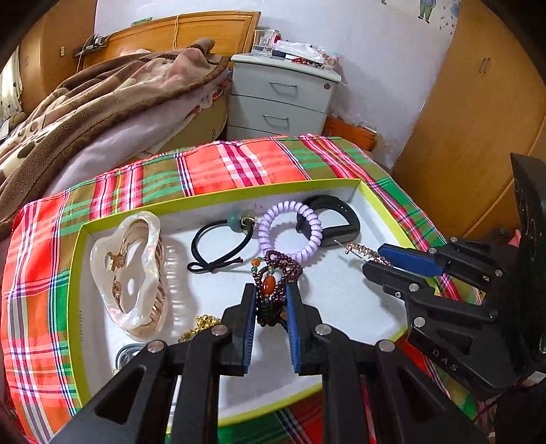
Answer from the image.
What distance separates the surface at [98, 252] from the camera?
Roughly 9.9 centimeters.
What distance separates the surface at [408, 170] from the camera?
Roughly 102.5 centimeters.
What distance separates the surface at [121, 364] from the camera?
Roughly 9.3 centimeters.
What distance separates the surface at [132, 220] from the camera?
Roughly 13.2 centimeters.
What distance separates the surface at [407, 202] from the camera?
Roughly 25.8 centimeters.
What distance separates the surface at [263, 104] from the camera?
Roughly 68.9 centimeters.
